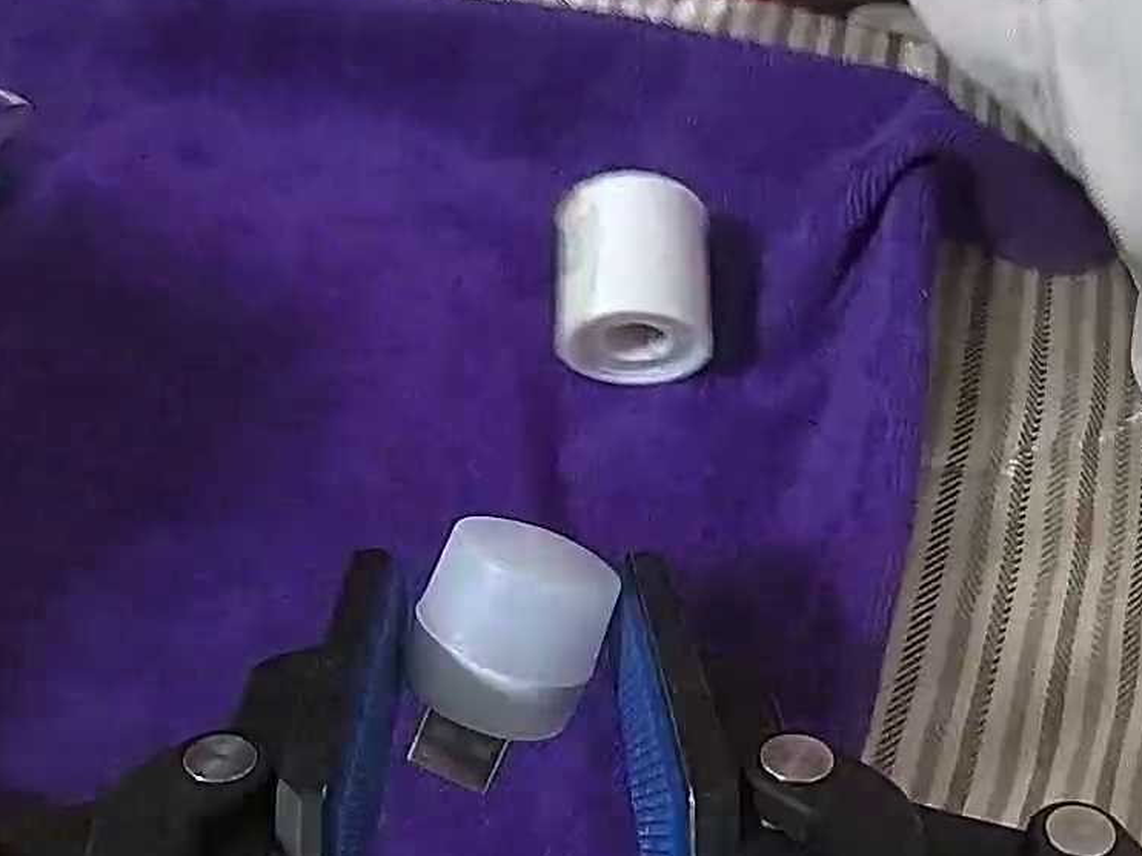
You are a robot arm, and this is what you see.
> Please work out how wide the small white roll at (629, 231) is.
Maybe 28 millimetres.
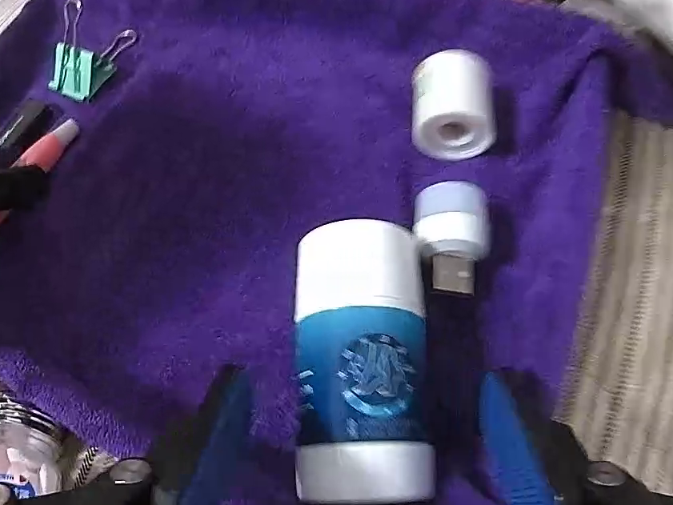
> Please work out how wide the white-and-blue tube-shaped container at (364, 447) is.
Maybe 33 millimetres.
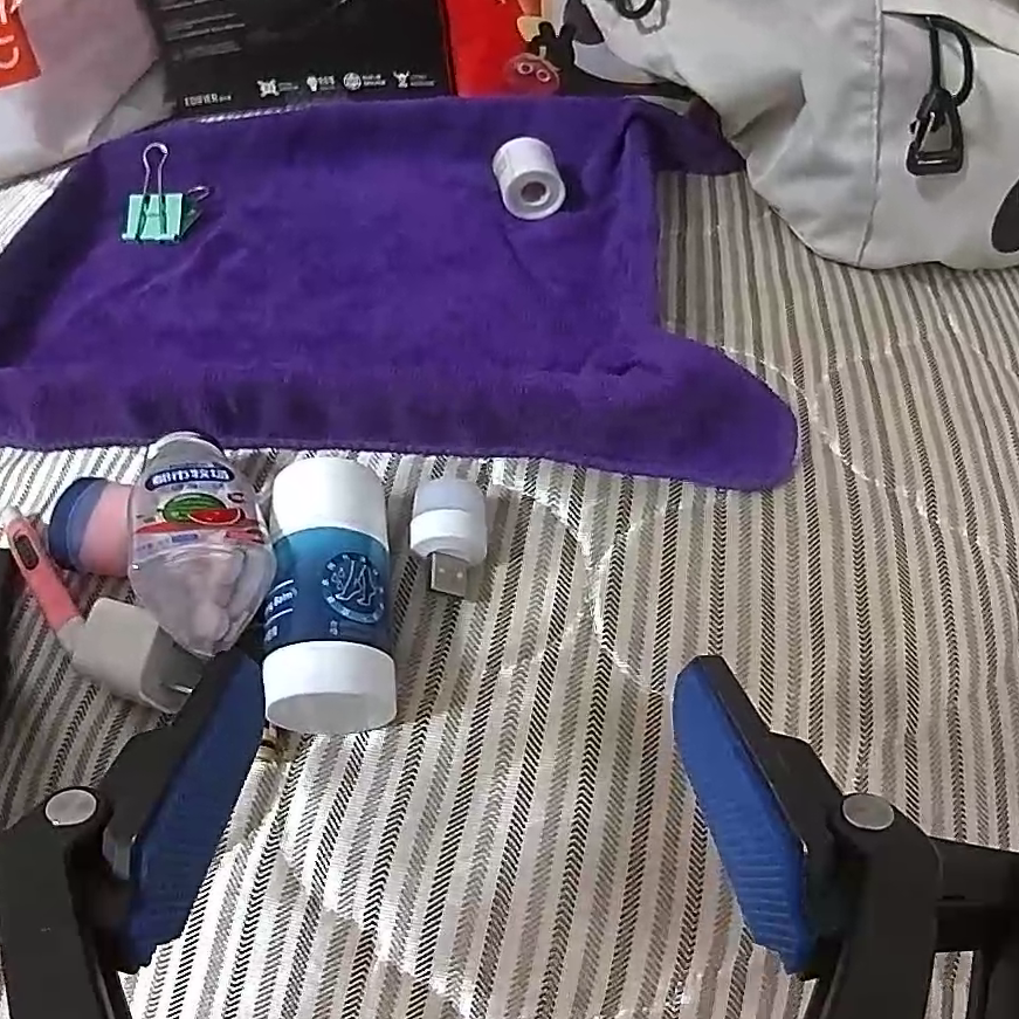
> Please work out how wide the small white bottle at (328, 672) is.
Maybe 32 millimetres.
